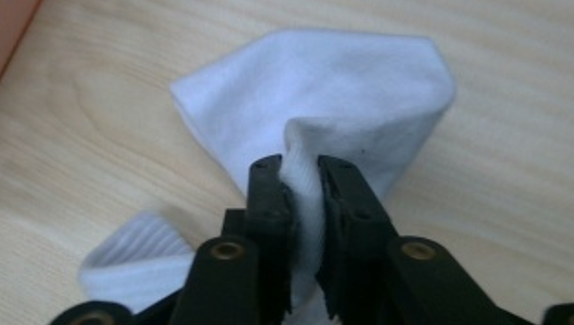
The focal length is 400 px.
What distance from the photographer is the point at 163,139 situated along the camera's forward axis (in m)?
0.16

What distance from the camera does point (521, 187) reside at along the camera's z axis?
0.15m

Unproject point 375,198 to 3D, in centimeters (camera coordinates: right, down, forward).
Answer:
(1.9, 0.8, 8.5)

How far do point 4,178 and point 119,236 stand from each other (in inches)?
2.70

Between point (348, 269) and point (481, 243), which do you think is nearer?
point (348, 269)

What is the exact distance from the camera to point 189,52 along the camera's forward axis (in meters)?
0.17

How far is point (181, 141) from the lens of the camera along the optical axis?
0.16 m

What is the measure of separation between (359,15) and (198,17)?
0.219 ft

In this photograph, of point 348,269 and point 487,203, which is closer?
point 348,269

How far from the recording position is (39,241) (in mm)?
161

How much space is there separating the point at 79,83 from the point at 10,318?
0.339 feet

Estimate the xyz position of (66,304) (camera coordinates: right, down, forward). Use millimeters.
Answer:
(-90, 58, 156)

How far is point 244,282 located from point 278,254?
0.01 meters

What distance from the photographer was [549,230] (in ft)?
0.48

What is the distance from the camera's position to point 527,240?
0.15 m

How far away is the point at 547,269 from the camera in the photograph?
14.4 centimetres

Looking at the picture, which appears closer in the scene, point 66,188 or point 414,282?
point 414,282

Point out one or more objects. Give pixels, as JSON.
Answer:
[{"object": "white sock", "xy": [335, 94]}]
